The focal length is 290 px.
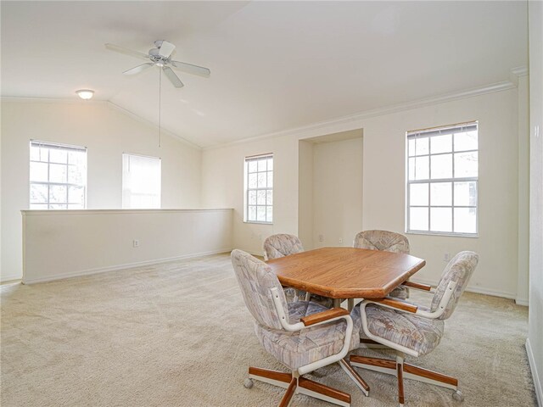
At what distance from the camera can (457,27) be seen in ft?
9.25

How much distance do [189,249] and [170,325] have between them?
127 inches

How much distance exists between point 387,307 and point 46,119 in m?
6.06

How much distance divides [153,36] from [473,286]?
4.93m

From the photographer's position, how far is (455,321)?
2771mm

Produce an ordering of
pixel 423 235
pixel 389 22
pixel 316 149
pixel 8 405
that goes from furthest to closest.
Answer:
1. pixel 316 149
2. pixel 423 235
3. pixel 389 22
4. pixel 8 405

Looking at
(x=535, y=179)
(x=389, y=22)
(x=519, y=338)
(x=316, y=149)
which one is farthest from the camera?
(x=316, y=149)

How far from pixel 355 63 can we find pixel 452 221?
2.42m

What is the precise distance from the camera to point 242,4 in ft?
9.48

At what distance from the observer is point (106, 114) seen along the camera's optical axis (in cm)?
579

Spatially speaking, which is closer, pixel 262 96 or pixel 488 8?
pixel 488 8

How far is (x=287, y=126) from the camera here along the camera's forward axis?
5488mm

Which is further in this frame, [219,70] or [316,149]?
[316,149]

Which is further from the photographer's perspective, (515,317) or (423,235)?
(423,235)

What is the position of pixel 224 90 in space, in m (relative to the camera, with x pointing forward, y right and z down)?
(4.61, -0.74, -1.79)

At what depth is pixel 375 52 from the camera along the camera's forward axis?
10.8 feet

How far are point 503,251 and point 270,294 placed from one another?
349cm

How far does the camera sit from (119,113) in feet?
19.6

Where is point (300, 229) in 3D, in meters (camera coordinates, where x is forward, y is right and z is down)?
(5.55, 0.56, 0.49)

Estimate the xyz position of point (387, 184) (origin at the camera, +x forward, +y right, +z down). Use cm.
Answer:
(435, 173, -28)

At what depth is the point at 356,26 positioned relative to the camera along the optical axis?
297 cm

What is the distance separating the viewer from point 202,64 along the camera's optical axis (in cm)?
400

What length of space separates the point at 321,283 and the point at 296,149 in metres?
4.24
